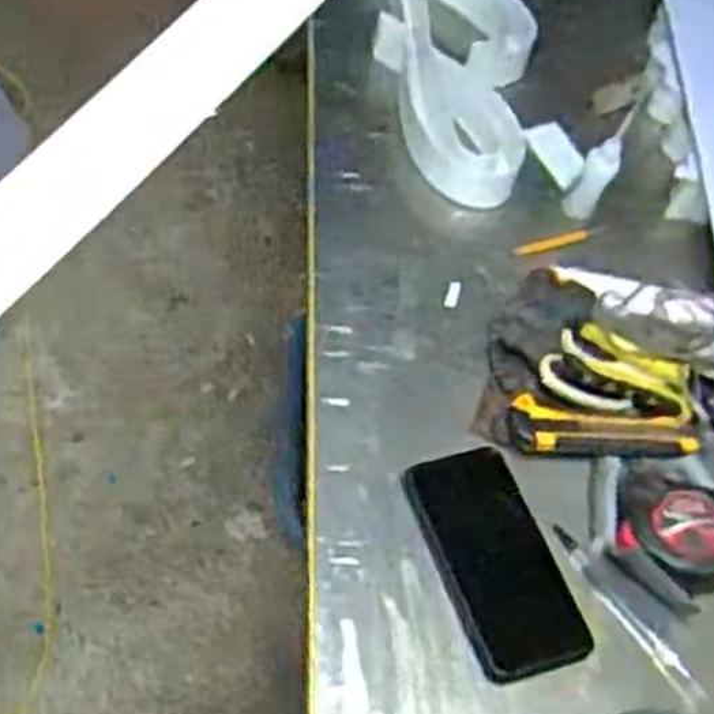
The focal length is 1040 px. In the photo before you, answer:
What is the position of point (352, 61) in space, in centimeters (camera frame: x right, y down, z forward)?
(-0.7, -29.6, 106.8)

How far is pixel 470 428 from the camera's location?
2.667 ft

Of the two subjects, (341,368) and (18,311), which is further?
(18,311)

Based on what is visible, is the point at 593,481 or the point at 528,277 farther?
the point at 528,277

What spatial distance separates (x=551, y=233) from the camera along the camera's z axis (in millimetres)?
937

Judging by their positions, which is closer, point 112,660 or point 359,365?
point 359,365

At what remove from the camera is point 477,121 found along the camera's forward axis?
3.307ft

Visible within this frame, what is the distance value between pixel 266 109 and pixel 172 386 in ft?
1.851

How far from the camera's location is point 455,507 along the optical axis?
0.775 m

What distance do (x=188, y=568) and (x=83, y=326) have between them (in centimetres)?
47.8

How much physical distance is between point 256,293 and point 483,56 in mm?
816

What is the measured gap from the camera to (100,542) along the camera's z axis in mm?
1477

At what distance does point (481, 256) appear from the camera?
92.9 centimetres

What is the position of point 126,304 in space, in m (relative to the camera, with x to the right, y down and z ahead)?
(-0.392, -0.089, 1.738)

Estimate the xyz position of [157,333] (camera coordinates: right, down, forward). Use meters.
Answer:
(-0.334, -0.040, 1.719)

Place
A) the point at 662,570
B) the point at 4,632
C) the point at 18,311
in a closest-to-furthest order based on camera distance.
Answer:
the point at 662,570, the point at 4,632, the point at 18,311

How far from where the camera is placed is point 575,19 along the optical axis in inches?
45.55

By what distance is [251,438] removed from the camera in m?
1.594

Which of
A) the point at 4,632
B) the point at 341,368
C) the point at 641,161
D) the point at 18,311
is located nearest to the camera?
the point at 341,368

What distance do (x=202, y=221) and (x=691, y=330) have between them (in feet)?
3.660

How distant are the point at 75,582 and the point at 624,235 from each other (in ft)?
2.958

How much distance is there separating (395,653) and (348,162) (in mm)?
462

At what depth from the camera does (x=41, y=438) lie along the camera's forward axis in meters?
1.542
